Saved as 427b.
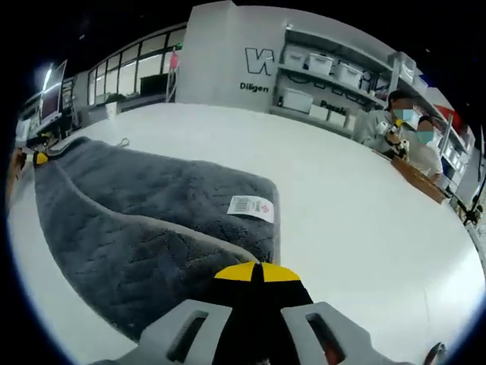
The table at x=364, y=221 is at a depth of 194 millimeters.
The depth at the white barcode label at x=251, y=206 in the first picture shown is 174 millimeters.
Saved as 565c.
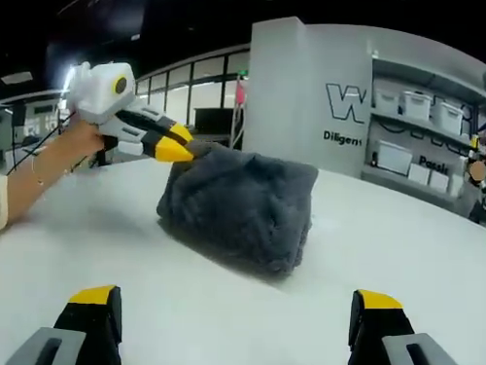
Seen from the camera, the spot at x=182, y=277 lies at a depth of 202 millimeters.
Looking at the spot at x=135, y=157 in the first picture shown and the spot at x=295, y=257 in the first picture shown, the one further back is the spot at x=135, y=157 in the first picture shown.
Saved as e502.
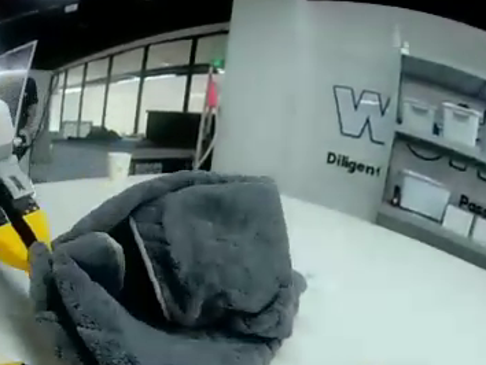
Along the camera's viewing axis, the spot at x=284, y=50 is 2682 millimeters out.
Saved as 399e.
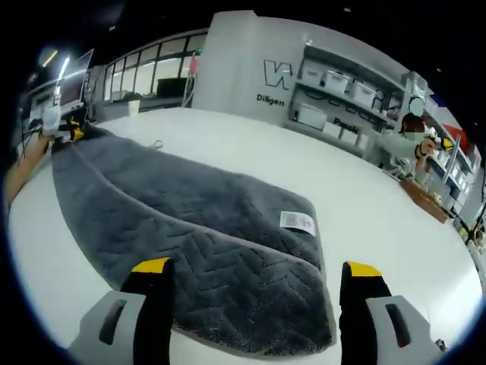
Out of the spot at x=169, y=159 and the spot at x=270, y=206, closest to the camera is the spot at x=270, y=206.
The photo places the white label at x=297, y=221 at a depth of 196 millimeters.
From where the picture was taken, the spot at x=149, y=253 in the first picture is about 106 millimeters away.
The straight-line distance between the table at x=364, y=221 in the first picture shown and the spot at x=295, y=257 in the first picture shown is 142 millimeters.
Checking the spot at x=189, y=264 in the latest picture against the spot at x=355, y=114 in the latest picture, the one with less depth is the spot at x=189, y=264 in the latest picture.
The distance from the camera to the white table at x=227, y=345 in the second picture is 129 millimeters.
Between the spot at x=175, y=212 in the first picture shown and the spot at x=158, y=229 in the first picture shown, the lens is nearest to the spot at x=158, y=229 in the first picture shown.
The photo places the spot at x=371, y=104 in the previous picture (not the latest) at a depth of 2392 millimeters.
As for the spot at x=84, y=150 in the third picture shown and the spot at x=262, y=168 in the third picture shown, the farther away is the spot at x=262, y=168 in the third picture shown.
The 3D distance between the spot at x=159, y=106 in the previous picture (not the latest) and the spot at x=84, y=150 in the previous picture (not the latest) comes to 2080 millimeters.
